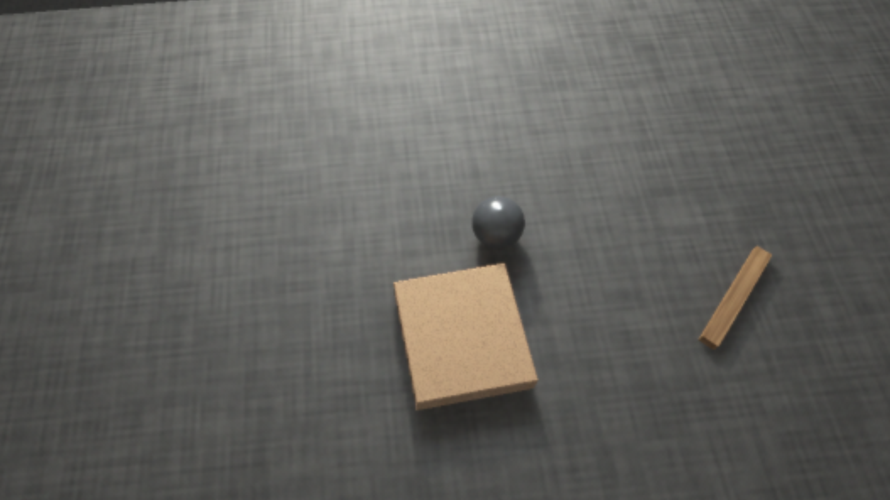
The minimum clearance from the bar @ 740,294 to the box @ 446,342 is 0.125 m.
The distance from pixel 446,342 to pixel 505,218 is 0.099 m.
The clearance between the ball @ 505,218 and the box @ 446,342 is 0.014 m.
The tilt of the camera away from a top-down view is 27°.
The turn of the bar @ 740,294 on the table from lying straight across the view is 53°.
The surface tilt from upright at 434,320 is 90°.
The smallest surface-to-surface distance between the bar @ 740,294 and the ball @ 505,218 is 0.143 m.
